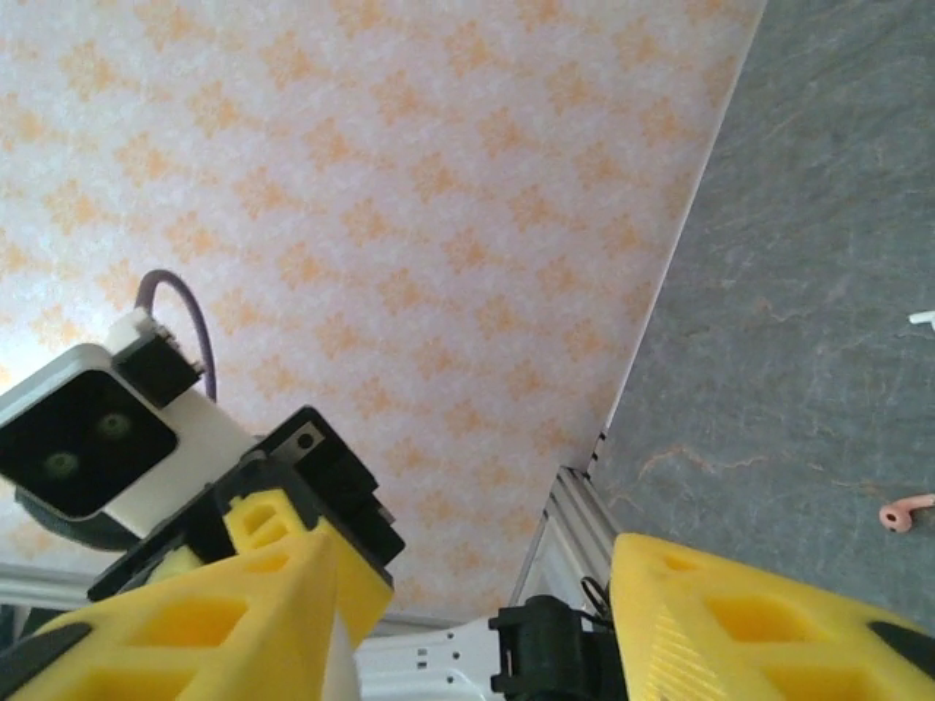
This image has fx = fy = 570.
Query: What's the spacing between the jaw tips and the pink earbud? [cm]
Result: 34.5 cm
